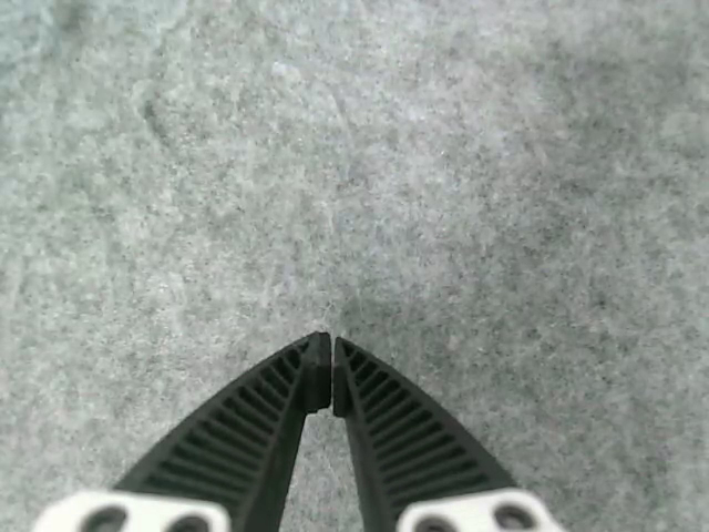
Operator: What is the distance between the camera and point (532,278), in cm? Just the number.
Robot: 14
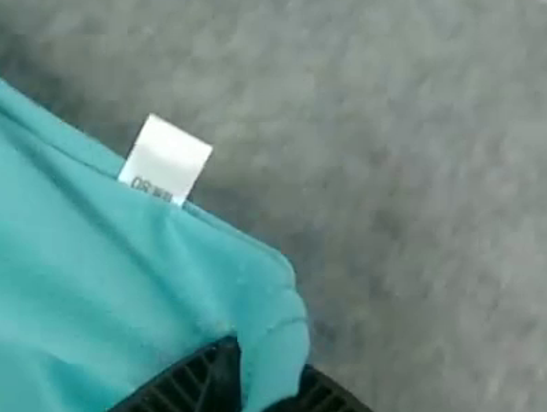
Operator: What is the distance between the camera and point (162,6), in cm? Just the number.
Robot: 22
